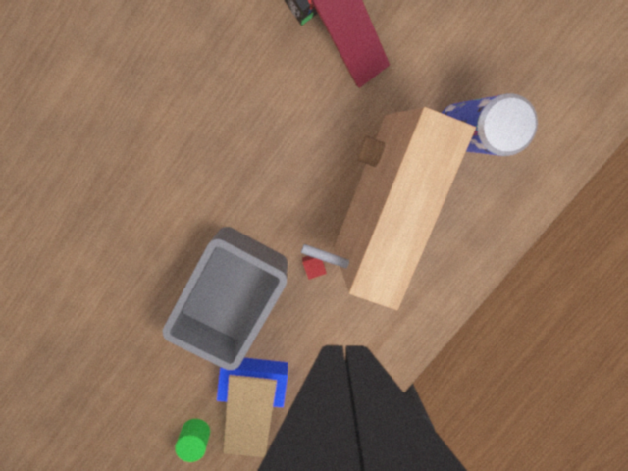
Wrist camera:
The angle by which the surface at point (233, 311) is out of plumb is 90°.
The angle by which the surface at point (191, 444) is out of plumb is 90°.
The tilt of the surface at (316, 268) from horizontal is 0°.
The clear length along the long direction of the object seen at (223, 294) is 11 centimetres.
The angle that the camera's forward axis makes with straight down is 12°.
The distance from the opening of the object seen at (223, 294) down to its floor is 6 centimetres.
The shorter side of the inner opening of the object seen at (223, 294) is 8 centimetres.
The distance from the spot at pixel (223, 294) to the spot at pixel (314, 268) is 11 centimetres.
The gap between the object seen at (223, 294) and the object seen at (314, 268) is 2 centimetres.
